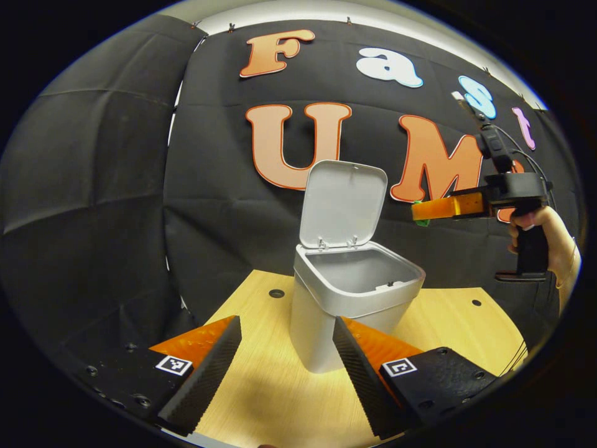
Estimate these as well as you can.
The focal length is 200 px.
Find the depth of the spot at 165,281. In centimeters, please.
66.4 centimeters
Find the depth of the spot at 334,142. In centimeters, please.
55.0 centimeters
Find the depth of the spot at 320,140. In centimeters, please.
55.6 centimeters
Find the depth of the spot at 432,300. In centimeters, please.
62.1 centimeters
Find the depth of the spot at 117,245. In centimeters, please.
42.2 centimeters
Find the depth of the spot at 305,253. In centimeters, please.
42.5 centimeters
